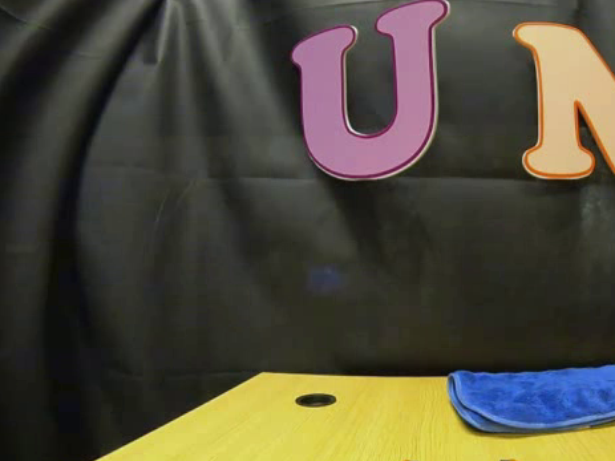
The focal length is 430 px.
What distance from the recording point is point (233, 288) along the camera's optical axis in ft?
2.408

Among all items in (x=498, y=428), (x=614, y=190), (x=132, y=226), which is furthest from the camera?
(x=132, y=226)

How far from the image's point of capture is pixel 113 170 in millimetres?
699

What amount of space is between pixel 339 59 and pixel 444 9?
0.212 meters

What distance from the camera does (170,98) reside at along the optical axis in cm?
74.5

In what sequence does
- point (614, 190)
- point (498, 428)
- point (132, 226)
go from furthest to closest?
point (132, 226) → point (614, 190) → point (498, 428)

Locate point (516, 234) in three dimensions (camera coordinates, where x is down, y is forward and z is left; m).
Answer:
(0.002, 0.601, -0.320)

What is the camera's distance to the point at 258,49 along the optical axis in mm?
777

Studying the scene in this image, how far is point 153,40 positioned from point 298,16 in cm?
29.2

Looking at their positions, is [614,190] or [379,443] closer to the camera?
[379,443]

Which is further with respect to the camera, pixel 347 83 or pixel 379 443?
pixel 347 83

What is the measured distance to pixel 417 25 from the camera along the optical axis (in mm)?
593

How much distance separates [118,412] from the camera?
0.644 metres

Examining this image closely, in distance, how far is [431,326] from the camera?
64.1 cm

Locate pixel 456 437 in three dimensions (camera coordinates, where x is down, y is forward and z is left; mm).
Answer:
(244, 370, -141)

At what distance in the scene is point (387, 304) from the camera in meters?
0.665

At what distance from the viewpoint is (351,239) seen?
69.1 centimetres

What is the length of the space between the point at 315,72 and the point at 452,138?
0.286 metres

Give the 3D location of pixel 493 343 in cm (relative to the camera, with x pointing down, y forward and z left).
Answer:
(20.5, 60.5, -29.0)

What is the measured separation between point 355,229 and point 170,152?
37.3 cm

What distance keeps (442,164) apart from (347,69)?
0.264 m

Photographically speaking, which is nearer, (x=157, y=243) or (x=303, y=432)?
(x=303, y=432)

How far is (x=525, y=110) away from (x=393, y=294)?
16.02 inches
